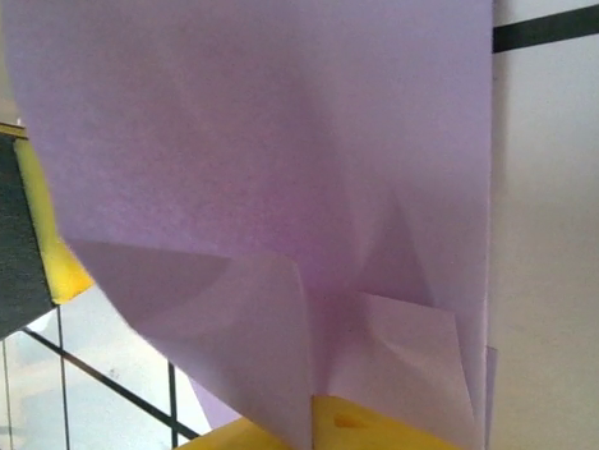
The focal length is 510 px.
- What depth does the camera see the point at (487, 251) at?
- ~0.083m
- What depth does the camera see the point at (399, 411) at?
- ~0.097m
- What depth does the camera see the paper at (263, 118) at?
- ~0.108m
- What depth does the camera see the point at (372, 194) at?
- ~0.097m
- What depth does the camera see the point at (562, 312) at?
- ~0.075m
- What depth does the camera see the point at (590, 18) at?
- ~0.070m
